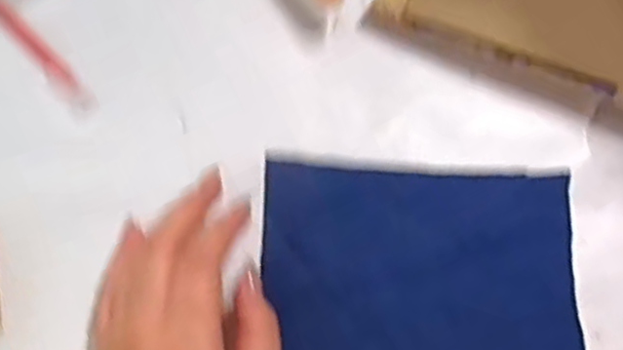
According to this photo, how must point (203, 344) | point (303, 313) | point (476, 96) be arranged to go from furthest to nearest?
point (476, 96)
point (303, 313)
point (203, 344)

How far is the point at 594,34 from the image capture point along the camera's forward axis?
1.431 feet

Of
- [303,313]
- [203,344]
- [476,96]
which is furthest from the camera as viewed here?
[476,96]

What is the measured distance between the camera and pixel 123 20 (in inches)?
17.11

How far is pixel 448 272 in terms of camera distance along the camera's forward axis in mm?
402

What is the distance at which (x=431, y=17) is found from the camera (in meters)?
0.439

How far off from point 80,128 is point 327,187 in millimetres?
149

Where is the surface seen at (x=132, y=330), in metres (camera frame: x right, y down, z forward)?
(-0.083, 0.071, 0.332)

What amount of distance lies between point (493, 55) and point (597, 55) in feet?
0.203

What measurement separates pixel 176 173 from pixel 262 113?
2.47 inches

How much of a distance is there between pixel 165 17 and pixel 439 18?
171 millimetres

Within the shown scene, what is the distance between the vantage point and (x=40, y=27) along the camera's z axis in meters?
0.426

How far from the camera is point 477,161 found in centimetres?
42.3

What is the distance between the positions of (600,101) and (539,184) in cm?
6.2

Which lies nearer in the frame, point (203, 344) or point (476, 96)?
point (203, 344)

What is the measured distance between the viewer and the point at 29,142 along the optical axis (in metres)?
0.411

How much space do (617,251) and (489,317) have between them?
0.084 m

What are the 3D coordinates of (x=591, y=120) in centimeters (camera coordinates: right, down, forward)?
(16.6, -3.3, 42.7)

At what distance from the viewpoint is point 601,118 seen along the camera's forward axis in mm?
426

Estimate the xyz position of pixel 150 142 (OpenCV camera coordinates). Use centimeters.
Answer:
(-9.5, -1.9, 41.6)

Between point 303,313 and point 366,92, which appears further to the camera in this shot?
point 366,92

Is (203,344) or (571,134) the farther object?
(571,134)

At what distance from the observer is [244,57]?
1.438 feet
